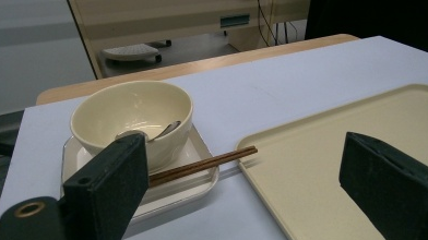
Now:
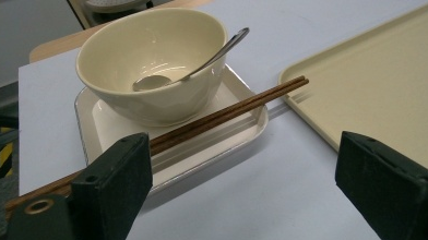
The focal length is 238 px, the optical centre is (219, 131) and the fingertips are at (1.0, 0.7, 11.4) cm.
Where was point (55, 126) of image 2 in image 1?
[42, 162]
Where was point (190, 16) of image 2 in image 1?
[168, 88]
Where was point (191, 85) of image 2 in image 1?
[156, 145]
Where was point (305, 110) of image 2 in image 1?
[251, 175]
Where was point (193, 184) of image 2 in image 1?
[147, 227]
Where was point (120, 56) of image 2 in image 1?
[109, 113]
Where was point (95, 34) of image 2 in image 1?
[91, 96]
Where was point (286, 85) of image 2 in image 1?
[238, 152]
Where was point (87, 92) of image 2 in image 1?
[75, 139]
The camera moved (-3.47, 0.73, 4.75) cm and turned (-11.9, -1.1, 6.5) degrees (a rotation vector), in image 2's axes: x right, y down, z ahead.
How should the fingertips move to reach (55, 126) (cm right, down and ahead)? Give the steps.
Same point in image 1: (42, 162)
Lens distortion: small
With the camera's turn undone = (42, 162) rotated by (11.9, 1.1, -6.5) degrees = (53, 131)
Shift in y = 131 - 126 = 5 px, too small to triangulate
Depth by eye ~ 23.8 cm
Right of the camera ~ -16.7 cm
Down from the camera ~ -0.5 cm
From the fingertips = (right, down, depth) - fingertips = (-16.7, -0.5, 23.8) - (1.0, 0.7, 11.4) = (-17.7, -1.2, 12.4) cm
Between the fingers? no
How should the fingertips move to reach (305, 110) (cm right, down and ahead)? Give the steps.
Same point in image 1: (251, 175)
Lens distortion: small
With the camera's turn undone = (251, 175) rotated by (11.9, 1.1, -6.5) degrees = (257, 121)
Shift in x = 257 - 305 = -48 px
Pixels from centre = 257 - 219 = 38 px
Depth = (focal length * move right - pixels from centre * move ahead) / shift = (238 * (-3.47) - 38 * 4.75) / (-48) = (-825.86 - 180.5) / (-48) = -1006.36 / (-48) = 21.0 cm
Right of the camera = (x - centre x) * depth / focal length = (305 - 219) * 21.0 / 238 = 7.6 cm
Down from the camera = (y - centre y) * depth / focal length = (110 - 131) * 21.0 / 238 = -1.9 cm
From the fingertips = (right, down, depth) - fingertips = (7.6, -1.9, 21.0) - (1.0, 0.7, 11.4) = (6.6, -2.6, 9.6) cm
Between the fingers? no
